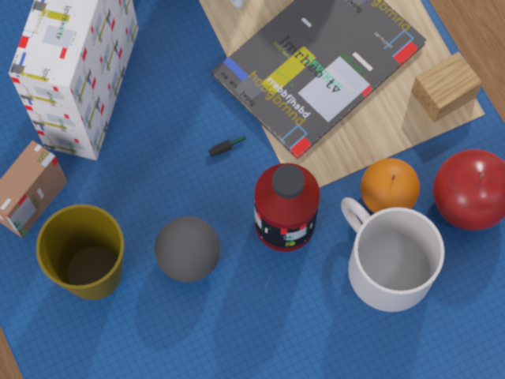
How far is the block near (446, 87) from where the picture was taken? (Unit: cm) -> roughly 122.0cm
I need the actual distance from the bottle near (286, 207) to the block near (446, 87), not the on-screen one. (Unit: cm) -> roughly 24.3cm
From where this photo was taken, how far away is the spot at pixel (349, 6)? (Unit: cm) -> roughly 128.2cm
